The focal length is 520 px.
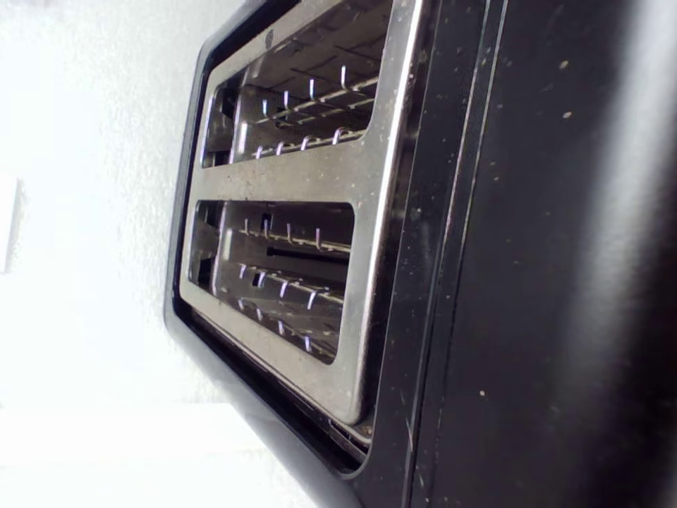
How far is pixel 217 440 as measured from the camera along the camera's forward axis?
1.284 feet

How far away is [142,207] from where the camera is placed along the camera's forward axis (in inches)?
16.17

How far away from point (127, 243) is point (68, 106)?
11.5 cm

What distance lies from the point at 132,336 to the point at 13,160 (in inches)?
6.03

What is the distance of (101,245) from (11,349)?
0.308ft

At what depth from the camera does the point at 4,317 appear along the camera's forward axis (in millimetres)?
347

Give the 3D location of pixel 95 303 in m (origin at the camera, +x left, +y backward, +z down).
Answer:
(0.178, -0.377, 0.036)

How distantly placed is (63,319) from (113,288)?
40 mm

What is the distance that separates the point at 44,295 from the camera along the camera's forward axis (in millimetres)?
362

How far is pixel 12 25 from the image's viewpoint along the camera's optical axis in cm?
39.5

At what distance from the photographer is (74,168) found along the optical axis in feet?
1.289

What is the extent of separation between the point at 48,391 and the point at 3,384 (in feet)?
0.090

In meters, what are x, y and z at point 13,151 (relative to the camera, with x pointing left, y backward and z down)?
(0.237, -0.374, -0.075)

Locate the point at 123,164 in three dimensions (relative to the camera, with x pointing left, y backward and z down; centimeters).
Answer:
(17.1, -41.2, -7.1)

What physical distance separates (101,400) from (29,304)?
0.084m

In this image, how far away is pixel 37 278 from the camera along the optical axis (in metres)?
0.362

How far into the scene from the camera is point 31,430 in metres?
0.337

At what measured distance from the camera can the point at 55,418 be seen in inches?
13.58
